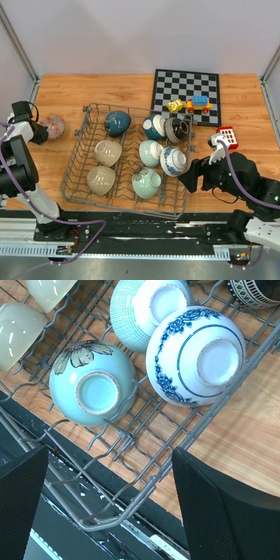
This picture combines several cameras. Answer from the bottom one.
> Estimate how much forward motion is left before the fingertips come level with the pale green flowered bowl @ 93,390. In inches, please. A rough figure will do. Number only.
5
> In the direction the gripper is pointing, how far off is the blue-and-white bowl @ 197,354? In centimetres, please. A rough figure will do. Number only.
12
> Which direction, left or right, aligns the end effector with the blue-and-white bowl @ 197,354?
right
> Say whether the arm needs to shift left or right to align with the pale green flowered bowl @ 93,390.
left
